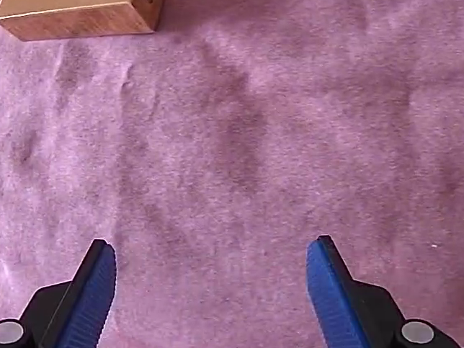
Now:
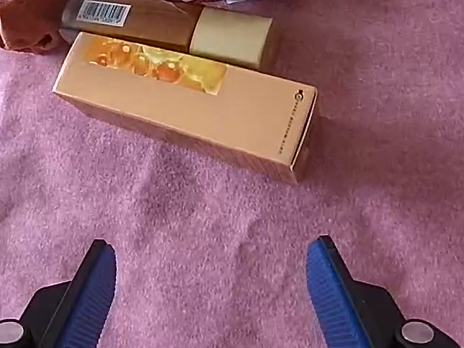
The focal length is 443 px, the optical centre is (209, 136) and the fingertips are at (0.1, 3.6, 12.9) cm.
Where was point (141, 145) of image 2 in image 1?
[55, 45]
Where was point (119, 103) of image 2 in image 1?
[33, 8]
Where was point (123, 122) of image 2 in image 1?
[41, 31]
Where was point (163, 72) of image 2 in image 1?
out of view
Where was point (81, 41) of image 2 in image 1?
out of view
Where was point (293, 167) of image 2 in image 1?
[141, 14]
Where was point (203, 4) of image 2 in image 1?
out of view
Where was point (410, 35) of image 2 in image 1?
out of view
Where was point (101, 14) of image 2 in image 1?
out of view
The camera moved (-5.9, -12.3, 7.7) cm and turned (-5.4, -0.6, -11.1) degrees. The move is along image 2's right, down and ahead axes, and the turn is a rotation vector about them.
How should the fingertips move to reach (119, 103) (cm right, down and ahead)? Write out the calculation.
In image 1: (33, 8)
Lens distortion: too large to triangulate
Depth by eye ≈ 20.0 cm
Right of the camera = (x - centre x) * depth / focal length = (119 - 209) * 20.0 / 443 = -4.1 cm
Down from the camera = (y - centre y) * depth / focal length = (103 - 136) * 20.0 / 443 = -1.5 cm
From the fingertips = (right, down, depth) - fingertips = (-4.1, -1.5, 20.0) - (0.1, 3.6, 12.9) = (-4.2, -5.1, 7.1) cm
If I closed now, would that point be between the fingertips? no
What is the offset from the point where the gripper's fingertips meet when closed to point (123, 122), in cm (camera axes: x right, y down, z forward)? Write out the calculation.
In image 1: (41, 31)
Lens distortion: too large to triangulate
Depth by eye ≈ 21.8 cm
Right of the camera = (x - centre x) * depth / focal length = (123 - 209) * 21.8 / 443 = -4.2 cm
Down from the camera = (y - centre y) * depth / focal length = (122 - 136) * 21.8 / 443 = -0.7 cm
From the fingertips = (right, down, depth) - fingertips = (-4.2, -0.7, 21.8) - (0.1, 3.6, 12.9) = (-4.3, -4.3, 8.9) cm
If I closed now, would that point be between the fingertips? no
